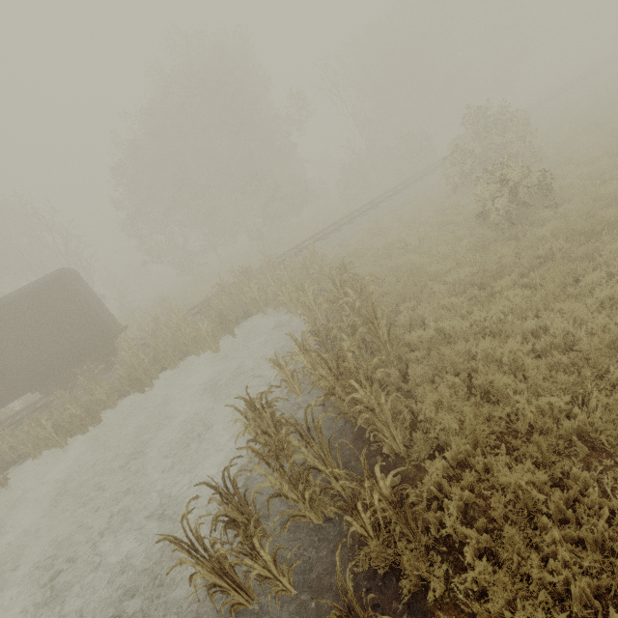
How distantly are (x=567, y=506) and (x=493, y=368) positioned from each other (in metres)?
2.12

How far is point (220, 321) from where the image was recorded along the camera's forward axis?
1299 cm

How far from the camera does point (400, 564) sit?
12.3 feet

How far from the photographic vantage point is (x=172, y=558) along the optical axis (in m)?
5.63

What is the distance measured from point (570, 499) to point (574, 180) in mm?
11183

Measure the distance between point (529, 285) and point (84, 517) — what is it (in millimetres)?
12470

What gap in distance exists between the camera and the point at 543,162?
14.0 m

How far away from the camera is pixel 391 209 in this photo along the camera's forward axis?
18.1m

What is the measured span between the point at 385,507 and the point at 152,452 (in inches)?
309

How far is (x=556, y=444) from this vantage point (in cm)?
421

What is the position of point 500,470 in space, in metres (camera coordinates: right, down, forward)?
(2.51, 2.11, 4.04)

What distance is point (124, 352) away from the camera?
524 inches

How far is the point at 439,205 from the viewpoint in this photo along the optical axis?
48.5 feet

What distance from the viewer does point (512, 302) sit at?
6.73 meters

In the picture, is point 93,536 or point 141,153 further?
point 141,153

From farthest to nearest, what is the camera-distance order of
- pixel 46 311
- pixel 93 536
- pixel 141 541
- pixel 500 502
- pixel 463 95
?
pixel 463 95 → pixel 46 311 → pixel 93 536 → pixel 141 541 → pixel 500 502

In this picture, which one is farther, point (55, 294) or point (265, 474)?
point (55, 294)

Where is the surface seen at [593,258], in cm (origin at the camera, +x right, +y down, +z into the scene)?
(638, -114, 694)

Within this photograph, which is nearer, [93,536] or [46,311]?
[93,536]

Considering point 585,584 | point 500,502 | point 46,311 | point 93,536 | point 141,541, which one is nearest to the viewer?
point 585,584
